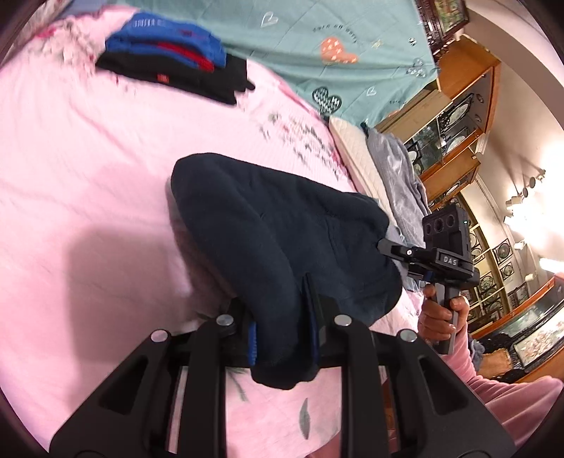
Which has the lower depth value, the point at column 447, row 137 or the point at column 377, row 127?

Comparing how far the point at column 447, row 137 and the point at column 377, row 127 are from the camera, the nearer is the point at column 377, row 127.

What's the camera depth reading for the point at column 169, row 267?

The picture puts the point at column 169, row 267 at a depth of 15.4 cm.

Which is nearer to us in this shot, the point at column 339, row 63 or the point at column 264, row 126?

In the depth comparison of the point at column 339, row 63 and the point at column 264, row 126, the closer one is the point at column 264, row 126.

